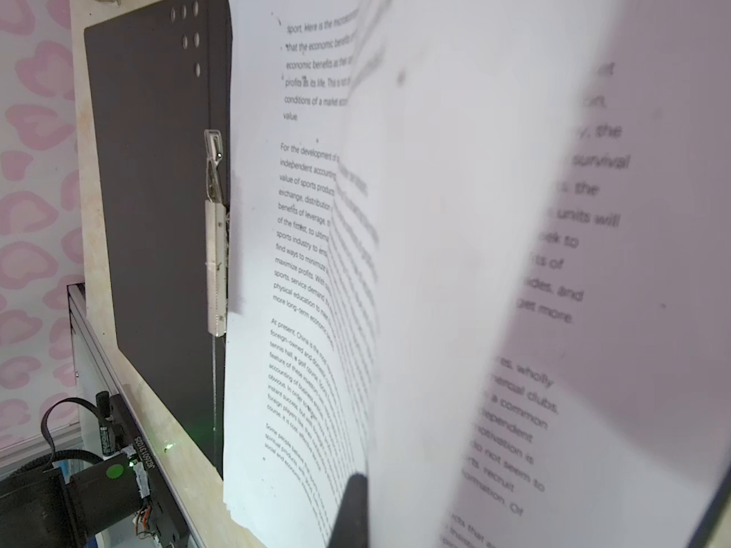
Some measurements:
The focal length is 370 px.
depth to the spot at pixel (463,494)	5.2 in
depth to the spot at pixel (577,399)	4.1 in
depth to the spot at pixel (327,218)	6.4 in
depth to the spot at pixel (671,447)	3.6 in
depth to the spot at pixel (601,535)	4.1 in
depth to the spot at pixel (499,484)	4.9 in
